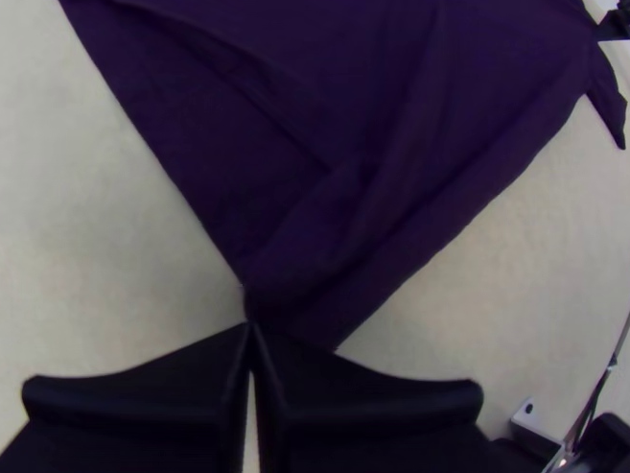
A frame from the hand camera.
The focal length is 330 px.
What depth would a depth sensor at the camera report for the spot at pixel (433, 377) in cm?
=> 16.6 centimeters
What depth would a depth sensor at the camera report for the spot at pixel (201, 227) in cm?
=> 14.1 centimeters
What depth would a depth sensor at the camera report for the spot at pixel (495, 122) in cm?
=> 19.6 centimeters
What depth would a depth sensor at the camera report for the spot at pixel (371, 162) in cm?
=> 16.5 centimeters
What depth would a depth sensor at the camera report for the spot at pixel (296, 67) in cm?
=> 16.1 centimeters
